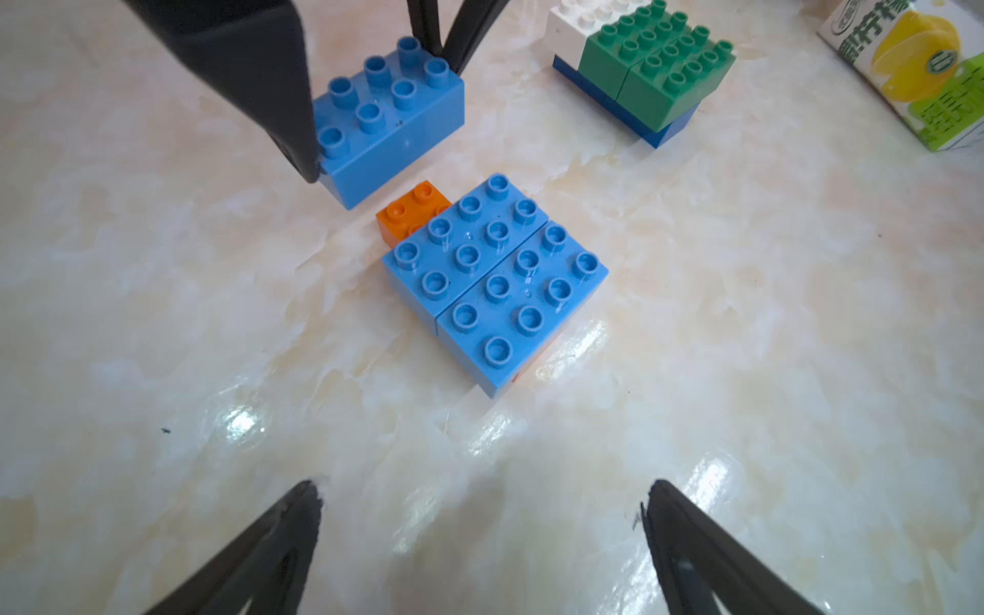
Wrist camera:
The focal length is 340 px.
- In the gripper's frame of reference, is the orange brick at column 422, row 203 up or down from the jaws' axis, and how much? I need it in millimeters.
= up by 57
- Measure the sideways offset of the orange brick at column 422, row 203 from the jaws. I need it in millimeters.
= left by 27
